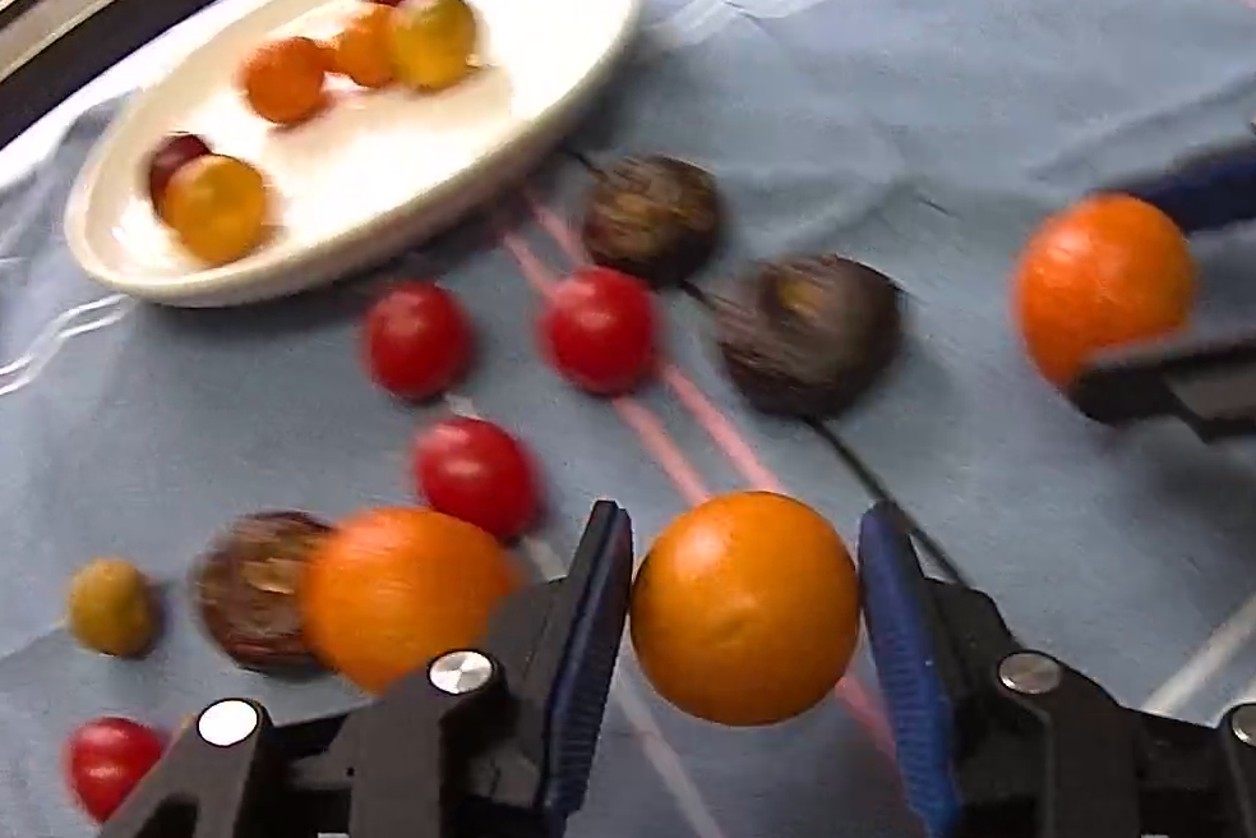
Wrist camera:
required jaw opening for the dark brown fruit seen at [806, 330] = 4.4 centimeters
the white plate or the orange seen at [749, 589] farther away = The white plate
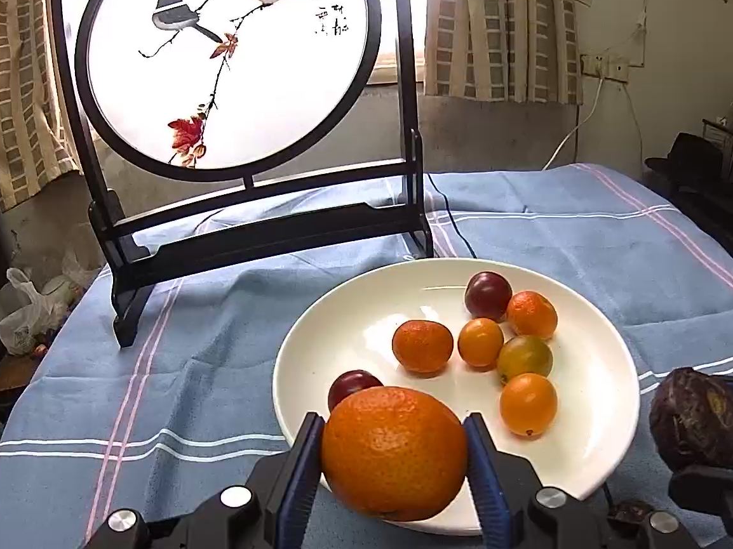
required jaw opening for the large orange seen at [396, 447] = 4.0 centimeters
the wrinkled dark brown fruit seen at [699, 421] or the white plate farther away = The white plate
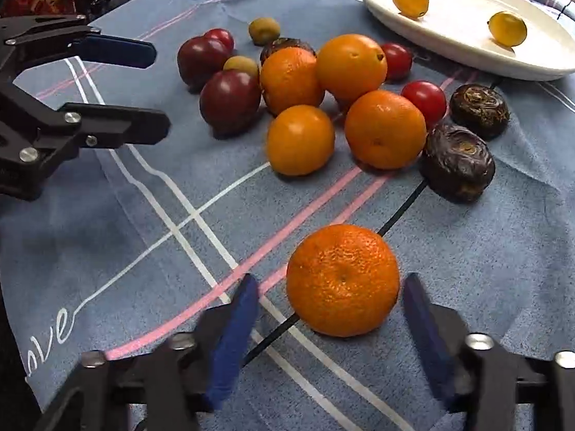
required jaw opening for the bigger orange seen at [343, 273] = 4.2 centimeters
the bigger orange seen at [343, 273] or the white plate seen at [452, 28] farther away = The white plate
